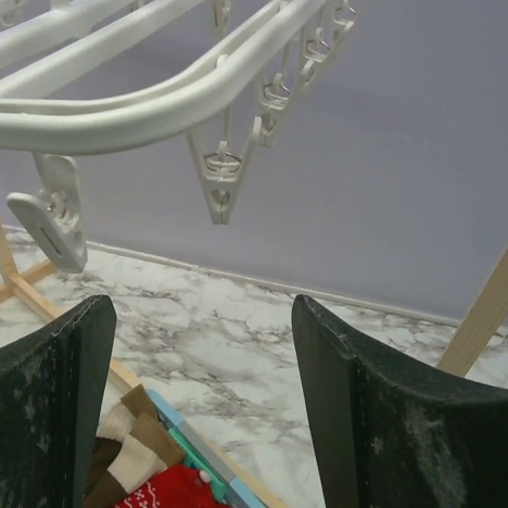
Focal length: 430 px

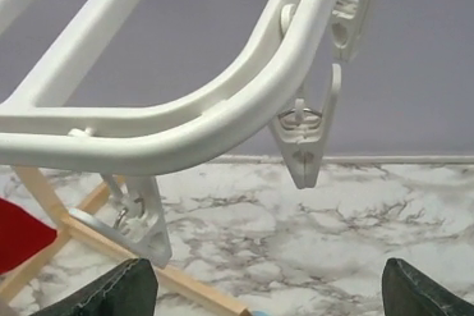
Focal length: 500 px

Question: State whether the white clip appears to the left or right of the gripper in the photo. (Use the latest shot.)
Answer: right

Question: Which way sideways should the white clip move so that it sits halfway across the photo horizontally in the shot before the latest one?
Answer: right

